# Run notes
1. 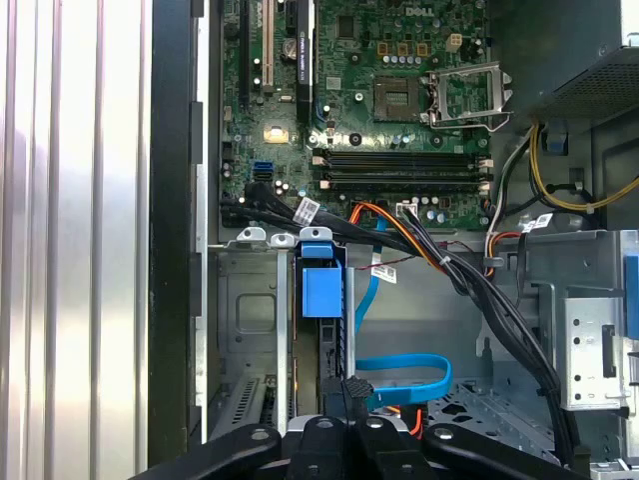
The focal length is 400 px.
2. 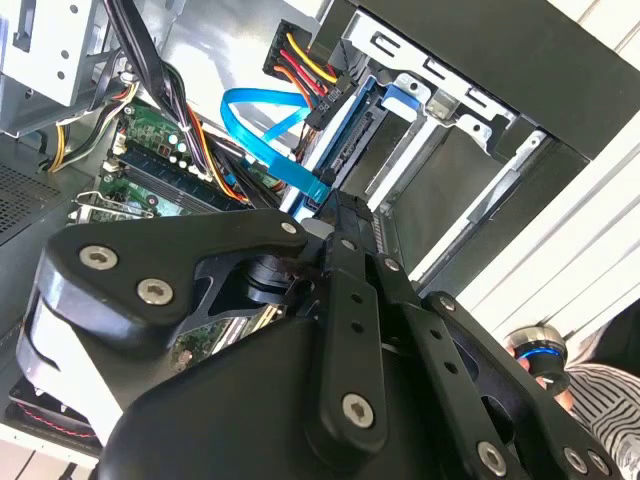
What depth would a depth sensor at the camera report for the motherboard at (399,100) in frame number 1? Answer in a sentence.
Judging by eye, the motherboard at (399,100) in frame number 1 is 361 millimetres from the camera.

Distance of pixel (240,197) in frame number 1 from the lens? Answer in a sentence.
Pixel (240,197) in frame number 1 is at a depth of 347 millimetres.

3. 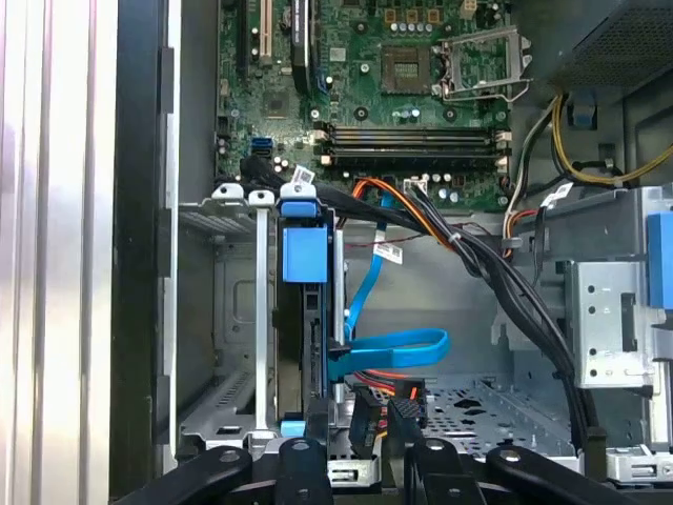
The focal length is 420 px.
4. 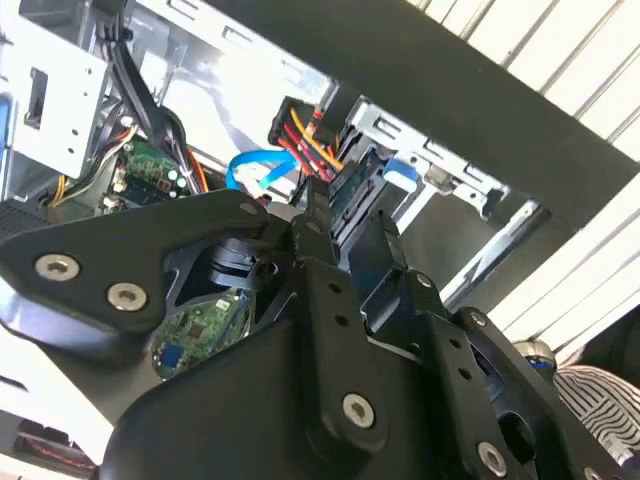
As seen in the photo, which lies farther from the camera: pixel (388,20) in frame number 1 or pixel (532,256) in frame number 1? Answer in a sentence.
Of pixel (388,20) in frame number 1 and pixel (532,256) in frame number 1, the one with the larger depth is pixel (388,20) in frame number 1.

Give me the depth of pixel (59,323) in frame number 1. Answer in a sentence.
From the lens, pixel (59,323) in frame number 1 is about 354 millimetres away.

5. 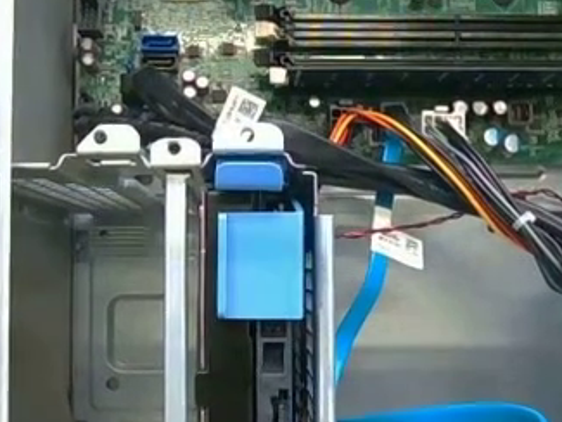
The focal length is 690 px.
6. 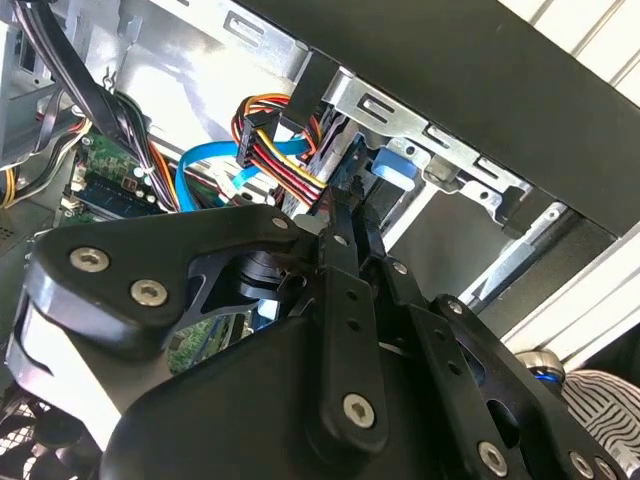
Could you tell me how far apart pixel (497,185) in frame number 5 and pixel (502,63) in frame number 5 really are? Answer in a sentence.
The distance of pixel (497,185) in frame number 5 from pixel (502,63) in frame number 5 is about 75 millimetres.

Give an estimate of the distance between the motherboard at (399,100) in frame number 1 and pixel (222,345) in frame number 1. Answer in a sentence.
Between the motherboard at (399,100) in frame number 1 and pixel (222,345) in frame number 1, the distance is 275 millimetres.

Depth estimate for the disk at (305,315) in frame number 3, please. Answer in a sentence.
The distance between the lens and the disk at (305,315) in frame number 3 is 207 millimetres.

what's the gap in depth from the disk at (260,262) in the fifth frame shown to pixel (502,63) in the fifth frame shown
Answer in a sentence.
Pixel (502,63) in the fifth frame shown is farther from the camera than the disk at (260,262) in the fifth frame shown by 142 millimetres.

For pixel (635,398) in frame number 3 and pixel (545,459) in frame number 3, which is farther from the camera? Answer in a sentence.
Given pixel (635,398) in frame number 3 and pixel (545,459) in frame number 3, the farther one from the lens is pixel (635,398) in frame number 3.

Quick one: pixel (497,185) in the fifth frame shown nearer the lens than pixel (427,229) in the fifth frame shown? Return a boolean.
True

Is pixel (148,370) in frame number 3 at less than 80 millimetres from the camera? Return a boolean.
False

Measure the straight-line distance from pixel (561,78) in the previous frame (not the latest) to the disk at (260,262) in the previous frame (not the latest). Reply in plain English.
Straight-line distance, pixel (561,78) in the previous frame (not the latest) to the disk at (260,262) in the previous frame (not the latest): 197 millimetres.

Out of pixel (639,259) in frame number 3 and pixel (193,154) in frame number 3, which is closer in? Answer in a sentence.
Between pixel (639,259) in frame number 3 and pixel (193,154) in frame number 3, the one that comes first in depth is pixel (639,259) in frame number 3.

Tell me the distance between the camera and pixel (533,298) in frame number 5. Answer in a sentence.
Along the camera's viewing axis, pixel (533,298) in frame number 5 is 333 millimetres out.

